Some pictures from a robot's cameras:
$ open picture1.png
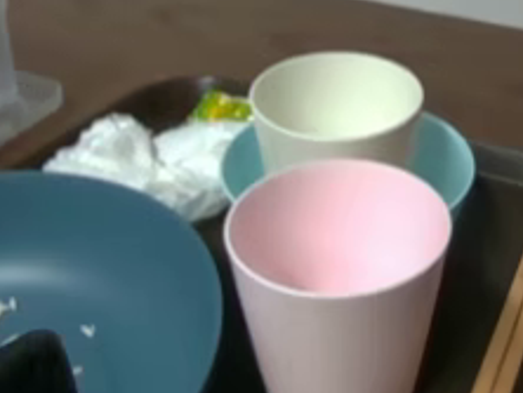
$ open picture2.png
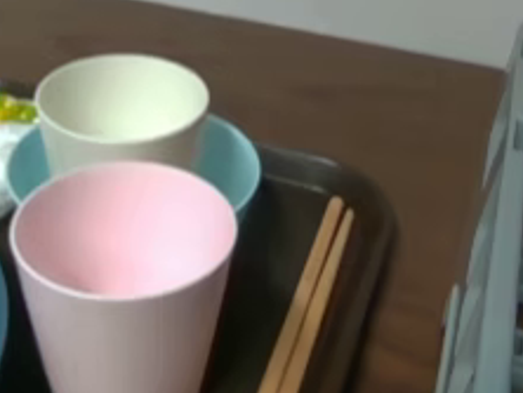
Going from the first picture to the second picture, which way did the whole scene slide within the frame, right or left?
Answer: left
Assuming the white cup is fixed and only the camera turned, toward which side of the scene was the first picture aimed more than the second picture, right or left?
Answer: left
